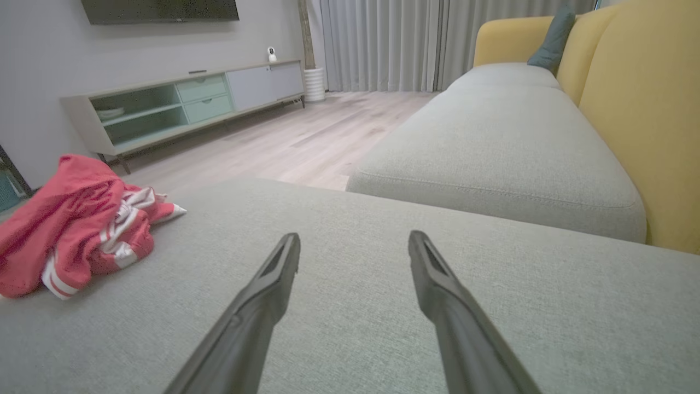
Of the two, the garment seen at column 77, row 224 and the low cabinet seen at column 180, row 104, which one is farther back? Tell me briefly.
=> Looks like the low cabinet.
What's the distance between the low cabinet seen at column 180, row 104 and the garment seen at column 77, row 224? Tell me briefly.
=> The distance is about 203.6 cm.
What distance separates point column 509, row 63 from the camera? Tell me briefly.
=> The camera is 205.8 cm from point column 509, row 63.
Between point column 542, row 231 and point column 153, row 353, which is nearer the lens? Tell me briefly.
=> It looks like point column 153, row 353 is nearer.
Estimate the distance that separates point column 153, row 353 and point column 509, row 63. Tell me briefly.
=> roughly 266.6 cm
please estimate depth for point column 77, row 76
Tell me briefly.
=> Approximately 164.7 cm.
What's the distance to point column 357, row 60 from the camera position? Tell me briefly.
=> It's roughly 360.8 cm from the lens.
